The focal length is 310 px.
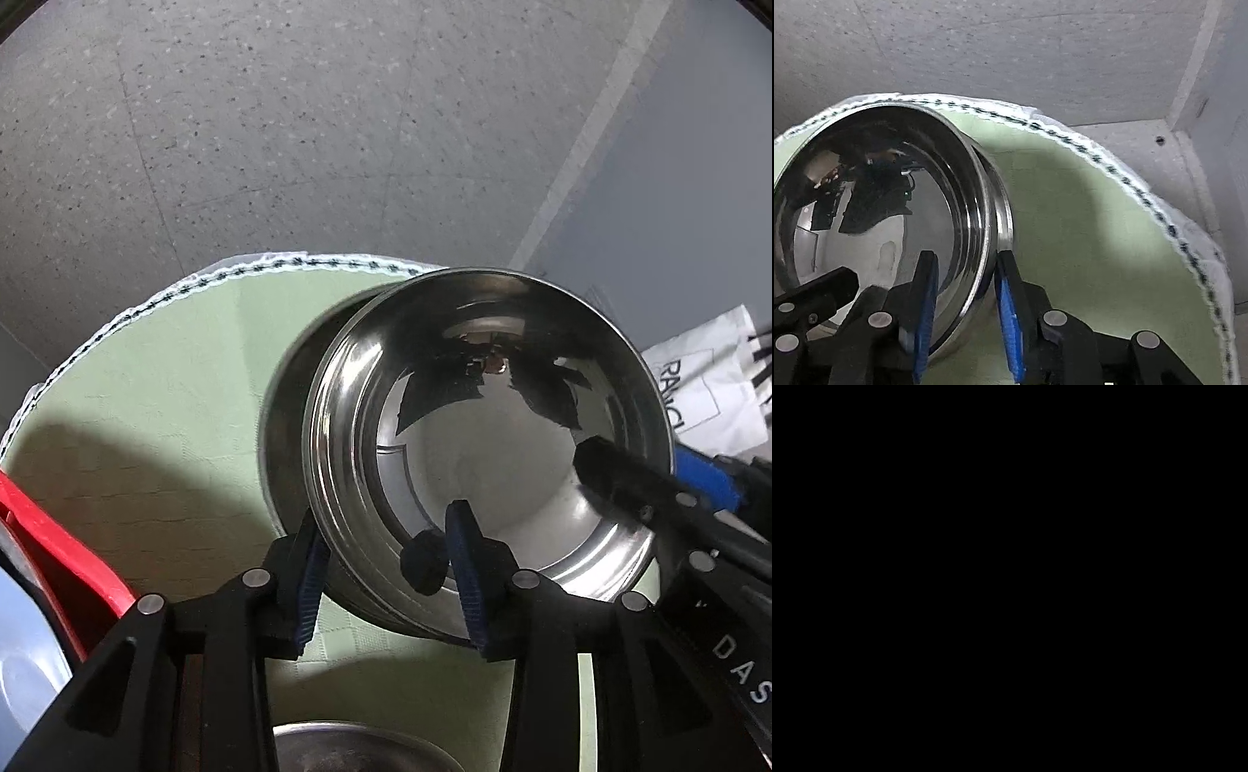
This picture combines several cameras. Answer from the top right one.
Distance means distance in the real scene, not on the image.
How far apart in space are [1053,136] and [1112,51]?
0.886m

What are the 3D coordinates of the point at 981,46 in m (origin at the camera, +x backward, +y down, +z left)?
(-0.896, -0.464, 0.081)

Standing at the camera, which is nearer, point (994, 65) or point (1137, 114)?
point (994, 65)

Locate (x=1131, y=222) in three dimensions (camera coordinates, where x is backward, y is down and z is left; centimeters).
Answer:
(-19.8, 2.0, -8.3)

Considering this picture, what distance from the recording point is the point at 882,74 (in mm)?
943

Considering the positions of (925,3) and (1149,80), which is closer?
(925,3)

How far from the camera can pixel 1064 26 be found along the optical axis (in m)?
0.844

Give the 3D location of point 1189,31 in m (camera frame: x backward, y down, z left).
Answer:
(-0.831, -0.543, -0.653)

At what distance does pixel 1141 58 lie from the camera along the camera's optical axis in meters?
0.956

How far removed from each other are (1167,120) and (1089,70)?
19.57 inches

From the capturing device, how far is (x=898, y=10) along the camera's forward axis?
0.729m

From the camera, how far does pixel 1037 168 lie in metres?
0.227

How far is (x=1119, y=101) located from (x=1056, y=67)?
0.337 metres

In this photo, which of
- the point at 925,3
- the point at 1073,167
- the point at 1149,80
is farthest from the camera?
the point at 1149,80

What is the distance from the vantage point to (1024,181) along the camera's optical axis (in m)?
0.227

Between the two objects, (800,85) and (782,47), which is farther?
(800,85)

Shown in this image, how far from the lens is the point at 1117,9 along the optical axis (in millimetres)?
778

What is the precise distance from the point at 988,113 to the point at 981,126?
0.015m

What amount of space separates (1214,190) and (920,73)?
3.990 feet

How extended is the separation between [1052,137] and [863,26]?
84.1 cm

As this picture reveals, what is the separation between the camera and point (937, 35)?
836 millimetres

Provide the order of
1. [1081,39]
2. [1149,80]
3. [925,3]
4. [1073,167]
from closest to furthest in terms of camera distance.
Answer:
[1073,167]
[925,3]
[1081,39]
[1149,80]

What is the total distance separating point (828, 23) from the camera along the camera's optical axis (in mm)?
708
